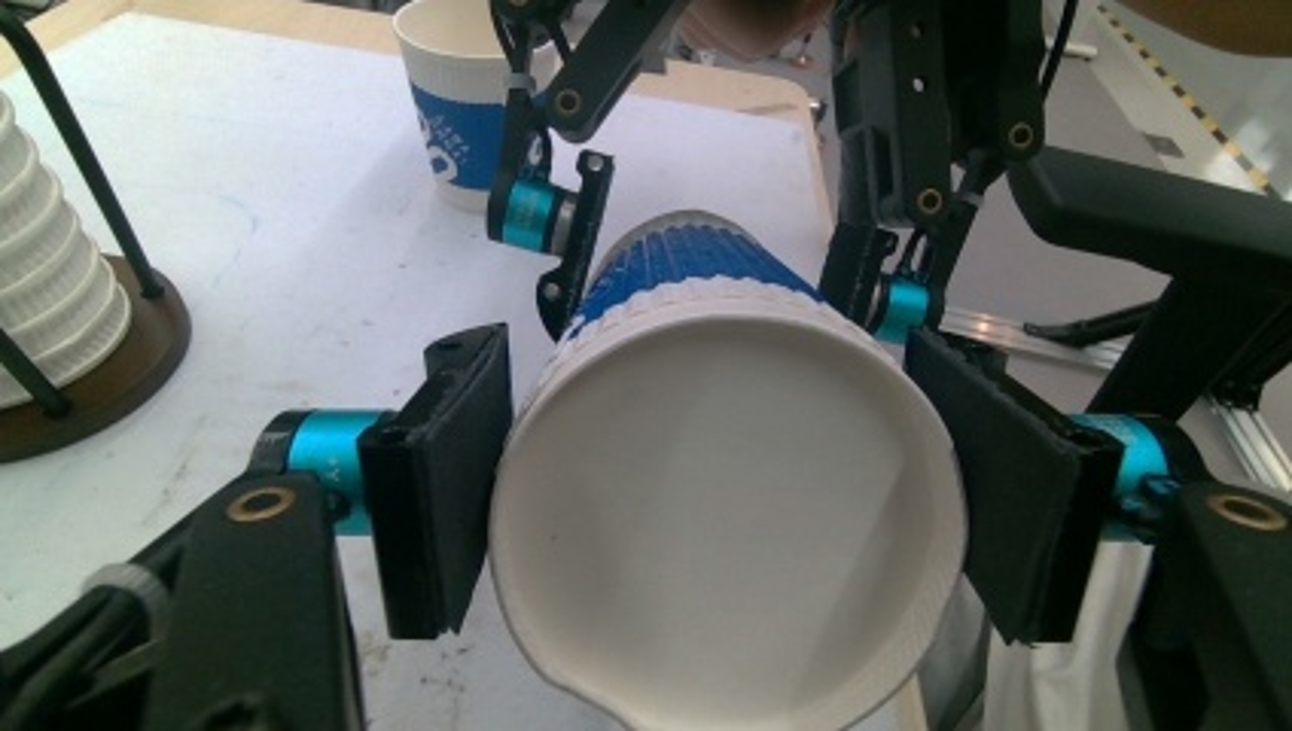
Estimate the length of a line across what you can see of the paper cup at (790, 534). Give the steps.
Actual size ~ 5.7 cm
Edge pixels: (534, 396), (939, 614)
Size in pixels = sqrt((939 - 534)**2 + (614 - 396)**2) = 460 px
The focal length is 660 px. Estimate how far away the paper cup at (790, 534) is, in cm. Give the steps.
Depth = focal length * actual size / size in pixels = 660 * 5.7 / 460 = 8.2 cm
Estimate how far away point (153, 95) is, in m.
0.406
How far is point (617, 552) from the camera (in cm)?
8.3
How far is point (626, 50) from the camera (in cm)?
12.8
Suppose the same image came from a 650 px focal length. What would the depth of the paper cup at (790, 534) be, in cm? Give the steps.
Depth = focal length * actual size / size in pixels = 650 * 5.7 / 460 = 8.1 cm
